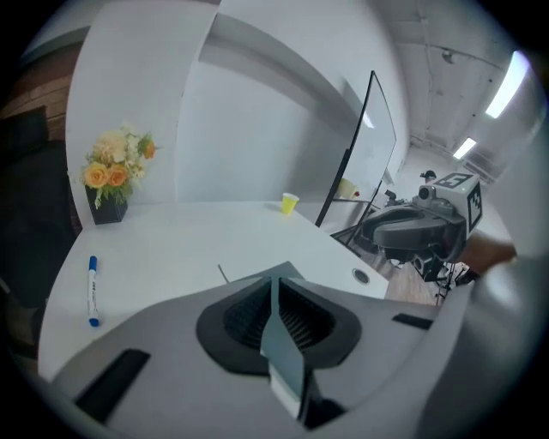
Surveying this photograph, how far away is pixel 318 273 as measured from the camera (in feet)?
1.003

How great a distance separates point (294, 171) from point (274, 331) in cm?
90.4

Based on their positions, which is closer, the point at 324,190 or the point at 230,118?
the point at 230,118

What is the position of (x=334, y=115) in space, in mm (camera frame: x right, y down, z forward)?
(471, -795, 803)

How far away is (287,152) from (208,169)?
0.497 m

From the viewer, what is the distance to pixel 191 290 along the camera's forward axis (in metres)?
0.185

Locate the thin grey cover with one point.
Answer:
(287, 356)

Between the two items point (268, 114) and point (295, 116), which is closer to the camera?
point (268, 114)

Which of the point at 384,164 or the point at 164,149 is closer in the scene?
the point at 164,149

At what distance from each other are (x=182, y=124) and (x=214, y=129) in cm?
14.2

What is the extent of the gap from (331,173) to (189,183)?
3.874 ft

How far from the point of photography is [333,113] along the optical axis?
0.791m

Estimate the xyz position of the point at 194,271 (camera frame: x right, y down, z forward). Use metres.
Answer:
(-0.156, 0.108, 0.219)

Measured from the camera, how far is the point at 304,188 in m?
1.048

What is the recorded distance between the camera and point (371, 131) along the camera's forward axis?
2.200ft

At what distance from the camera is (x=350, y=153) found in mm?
649

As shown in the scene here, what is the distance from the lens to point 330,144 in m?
0.954

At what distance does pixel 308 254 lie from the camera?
1.198 ft
